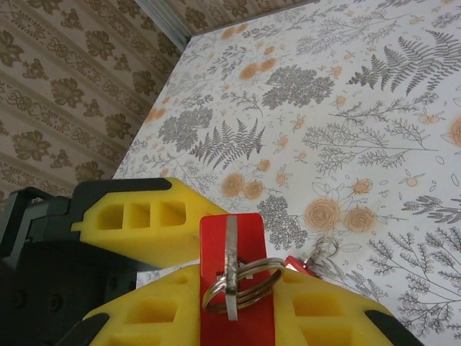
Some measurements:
Move the end effector until it points at the key seen at (230, 252) — how far in each direction, sideways and vertical, in inches? A rough figure will do. Don't use digits.
Left by zero inches, then up by one inch
